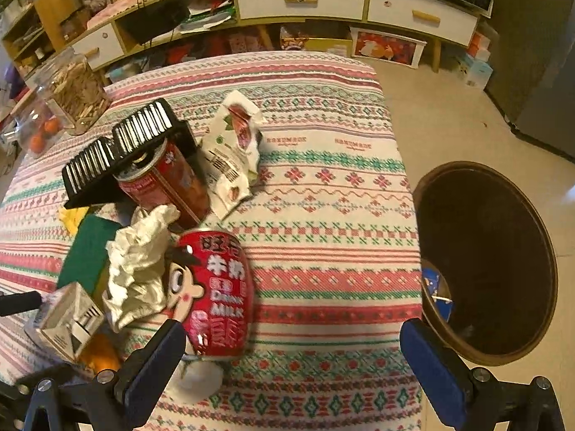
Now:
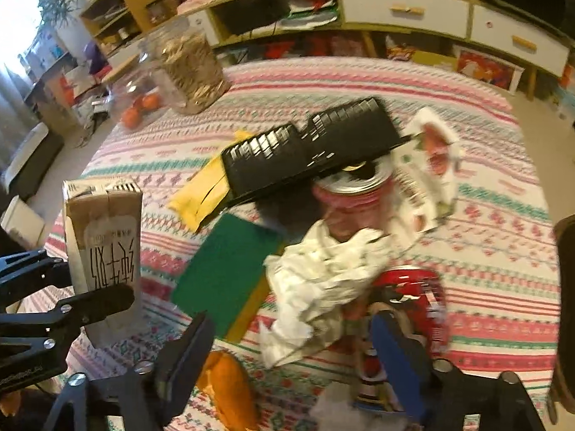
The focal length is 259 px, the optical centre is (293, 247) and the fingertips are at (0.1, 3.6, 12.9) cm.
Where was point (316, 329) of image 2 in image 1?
[135, 292]
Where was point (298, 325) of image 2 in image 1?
[117, 289]
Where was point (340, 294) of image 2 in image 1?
[137, 259]
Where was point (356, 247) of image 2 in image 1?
[150, 221]
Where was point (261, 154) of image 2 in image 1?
[84, 163]
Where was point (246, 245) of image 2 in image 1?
[99, 237]
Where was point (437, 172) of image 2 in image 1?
[243, 145]
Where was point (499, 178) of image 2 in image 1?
[337, 139]
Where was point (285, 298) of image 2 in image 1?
[111, 270]
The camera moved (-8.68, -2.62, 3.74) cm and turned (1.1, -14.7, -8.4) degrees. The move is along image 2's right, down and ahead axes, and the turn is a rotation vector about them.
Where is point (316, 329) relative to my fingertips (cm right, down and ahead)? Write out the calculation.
Match in image 1: (135, 292)
Lens distortion: too large to triangulate
Depth by eye ≈ 14.4 cm
Right of the camera ≈ 1.3 cm
Down from the camera ≈ 4.8 cm
Offset = (right, down, depth) - fingertips = (1.3, 4.8, 14.4) - (0.1, 3.6, 12.9) = (1.2, 1.2, 1.5) cm
Would the fingertips close on that exact spot? maybe
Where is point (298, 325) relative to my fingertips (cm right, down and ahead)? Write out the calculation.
Match in image 1: (117, 289)
Lens distortion: too large to triangulate
Depth by eye ≈ 13.5 cm
Right of the camera = (x - centre x) * depth / focal length = (298 - 293) * 13.5 / 259 = 0.3 cm
Down from the camera = (y - centre y) * depth / focal length = (325 - 247) * 13.5 / 259 = 4.1 cm
Offset = (right, down, depth) - fingertips = (0.3, 4.1, 13.5) - (0.1, 3.6, 12.9) = (0.2, 0.5, 0.6) cm
Would the fingertips close on that exact spot? yes
